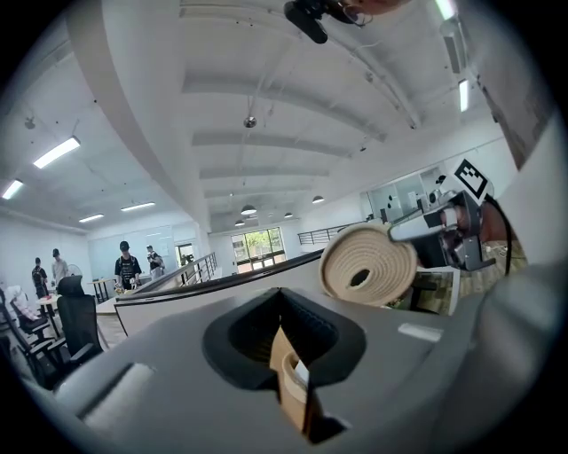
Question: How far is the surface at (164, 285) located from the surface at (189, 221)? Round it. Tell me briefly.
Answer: About 4.3 m, straight-line.

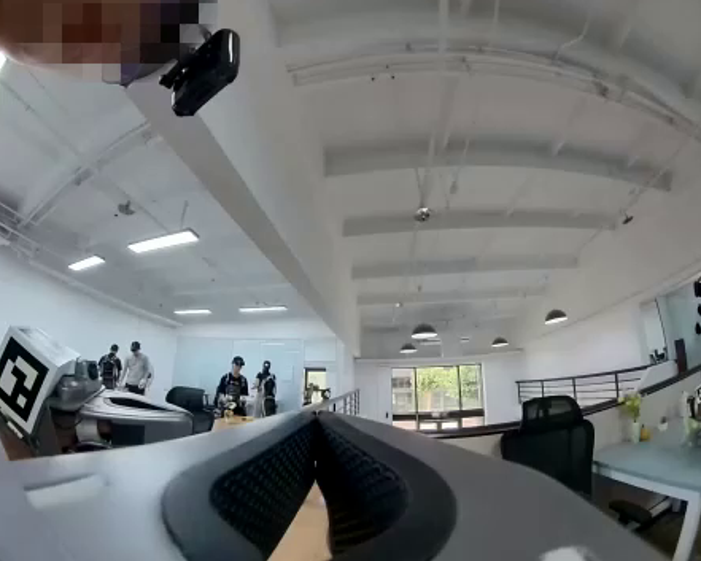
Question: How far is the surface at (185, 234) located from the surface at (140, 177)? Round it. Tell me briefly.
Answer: About 1.2 m, straight-line.

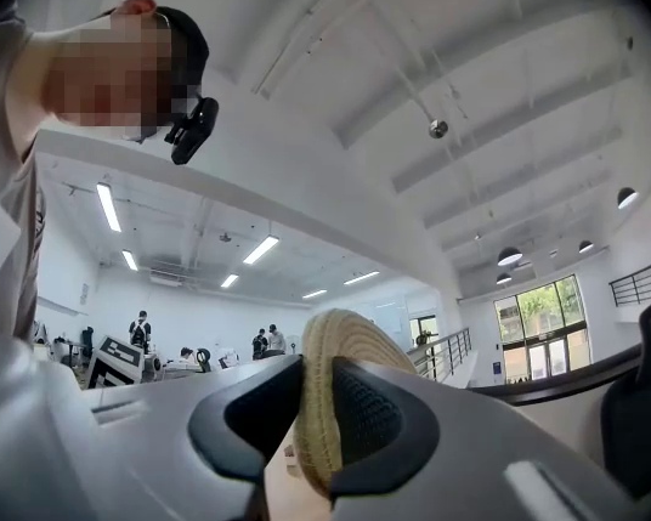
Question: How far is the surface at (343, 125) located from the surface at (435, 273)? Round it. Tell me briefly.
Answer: About 3.4 m, straight-line.

